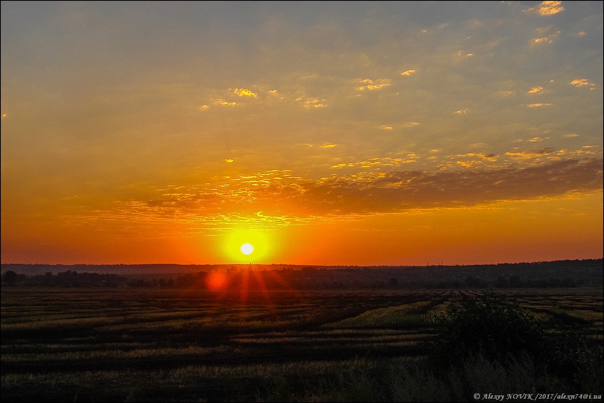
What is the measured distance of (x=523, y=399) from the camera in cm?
892

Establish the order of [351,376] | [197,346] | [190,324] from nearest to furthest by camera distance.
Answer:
[351,376] → [197,346] → [190,324]

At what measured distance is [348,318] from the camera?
160 ft

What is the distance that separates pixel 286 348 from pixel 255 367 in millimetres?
6417

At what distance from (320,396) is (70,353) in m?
22.5

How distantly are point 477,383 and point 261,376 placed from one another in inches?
480

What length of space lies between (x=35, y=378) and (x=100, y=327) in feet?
70.4

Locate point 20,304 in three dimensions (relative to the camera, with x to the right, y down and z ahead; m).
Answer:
(-45.99, 16.85, 69.62)

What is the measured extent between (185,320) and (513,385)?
4115 centimetres

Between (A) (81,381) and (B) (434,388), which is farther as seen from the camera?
(A) (81,381)

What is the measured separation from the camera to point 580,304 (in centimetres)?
6644

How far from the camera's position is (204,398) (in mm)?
16656

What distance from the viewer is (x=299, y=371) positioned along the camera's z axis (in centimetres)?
2047

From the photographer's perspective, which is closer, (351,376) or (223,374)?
(351,376)

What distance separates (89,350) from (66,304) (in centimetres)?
5123

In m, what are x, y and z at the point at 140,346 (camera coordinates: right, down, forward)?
(-11.12, 9.95, 29.25)

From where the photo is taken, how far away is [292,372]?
2039 centimetres

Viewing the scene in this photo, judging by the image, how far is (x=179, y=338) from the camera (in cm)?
3334

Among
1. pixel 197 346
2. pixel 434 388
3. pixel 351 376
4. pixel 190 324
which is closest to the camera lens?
pixel 434 388

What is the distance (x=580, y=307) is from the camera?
6016 cm

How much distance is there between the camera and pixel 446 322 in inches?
578

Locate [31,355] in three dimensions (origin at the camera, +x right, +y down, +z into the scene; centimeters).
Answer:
(-1643, 939, 2588)
